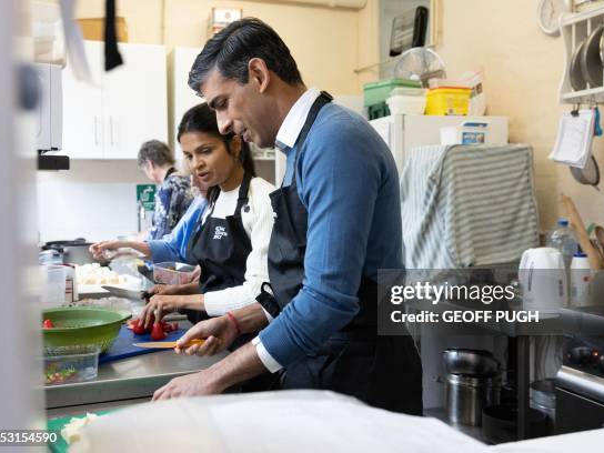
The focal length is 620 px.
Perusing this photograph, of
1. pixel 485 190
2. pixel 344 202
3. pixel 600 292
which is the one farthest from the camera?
pixel 485 190

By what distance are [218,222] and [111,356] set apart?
62 cm

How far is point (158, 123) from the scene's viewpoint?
5.00 m

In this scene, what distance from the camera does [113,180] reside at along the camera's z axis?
528 cm

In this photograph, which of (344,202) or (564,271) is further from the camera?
(564,271)

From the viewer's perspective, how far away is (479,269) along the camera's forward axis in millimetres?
3078

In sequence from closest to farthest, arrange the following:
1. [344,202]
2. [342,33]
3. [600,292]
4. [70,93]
[344,202]
[600,292]
[70,93]
[342,33]

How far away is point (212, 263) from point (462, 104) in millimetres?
2082

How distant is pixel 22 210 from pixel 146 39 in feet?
17.7

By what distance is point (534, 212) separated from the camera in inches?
127

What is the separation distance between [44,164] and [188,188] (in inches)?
94.1

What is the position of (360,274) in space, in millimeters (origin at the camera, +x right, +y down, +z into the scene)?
(121, 101, 1295)

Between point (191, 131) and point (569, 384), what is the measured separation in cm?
160

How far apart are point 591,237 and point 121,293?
7.09 ft

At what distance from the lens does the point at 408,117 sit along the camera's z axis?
3435mm

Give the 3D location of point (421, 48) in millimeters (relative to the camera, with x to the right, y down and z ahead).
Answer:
(775, -1157, 4034)

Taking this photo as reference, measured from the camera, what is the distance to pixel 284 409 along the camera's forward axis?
16.4 inches

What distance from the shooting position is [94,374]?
145 cm

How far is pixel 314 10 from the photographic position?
5.62 meters

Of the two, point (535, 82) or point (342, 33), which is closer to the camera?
point (535, 82)

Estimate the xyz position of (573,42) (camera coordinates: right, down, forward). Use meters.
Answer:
(1.28, -0.86, 2.91)

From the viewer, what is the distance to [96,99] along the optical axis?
4.86 m
